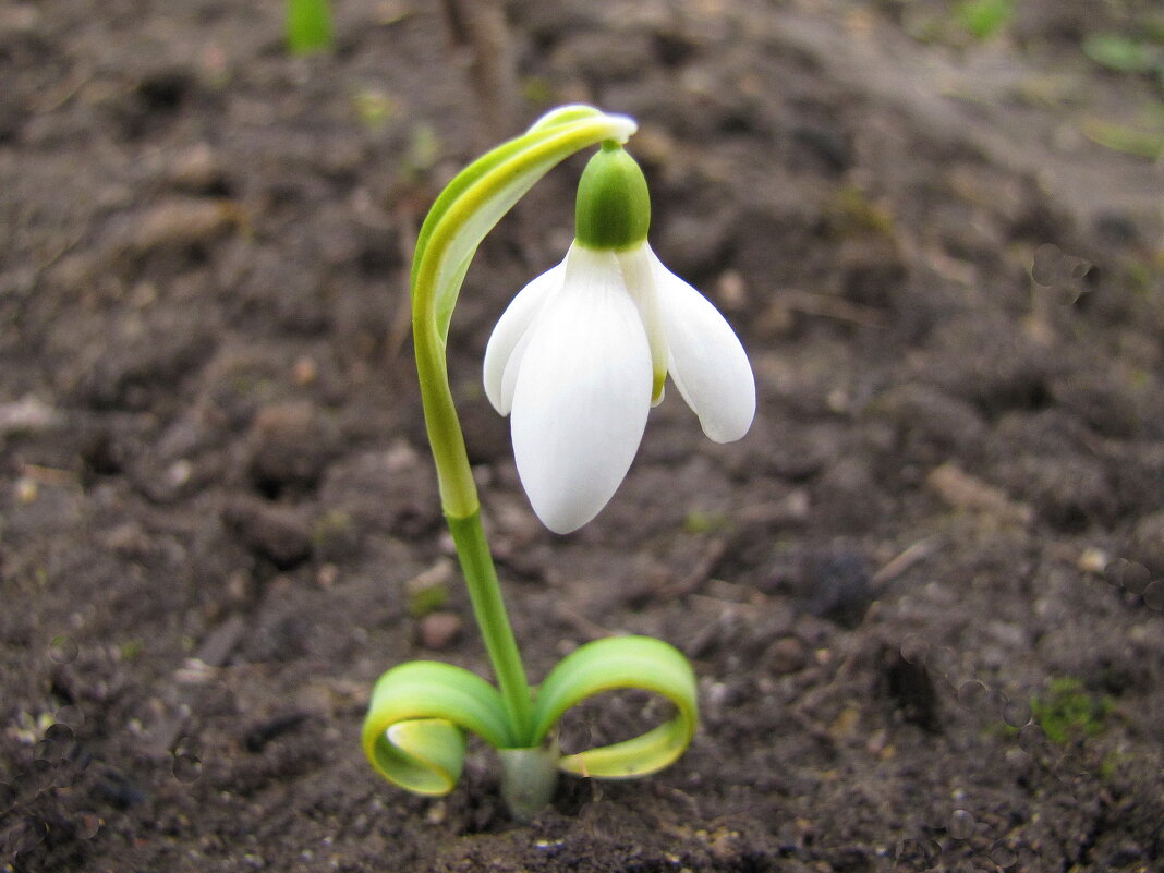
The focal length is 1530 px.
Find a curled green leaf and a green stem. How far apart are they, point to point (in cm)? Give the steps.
Curled green leaf: at (621, 675), depth ≈ 13.0 cm
Green stem: at (493, 622), depth ≈ 13.2 cm
Offset in the image plane ≈ 1.2 cm
Depth offset = 13.2 − 13.0 = 0.2 cm
Distance = √(offset in the image plane² + depth offset²) = √(1.2² + 0.2²) = 1.2 cm
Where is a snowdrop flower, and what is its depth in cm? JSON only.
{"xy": [606, 352], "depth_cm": 10.8}
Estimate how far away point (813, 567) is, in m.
0.177
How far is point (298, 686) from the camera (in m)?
0.162
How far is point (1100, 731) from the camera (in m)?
0.154
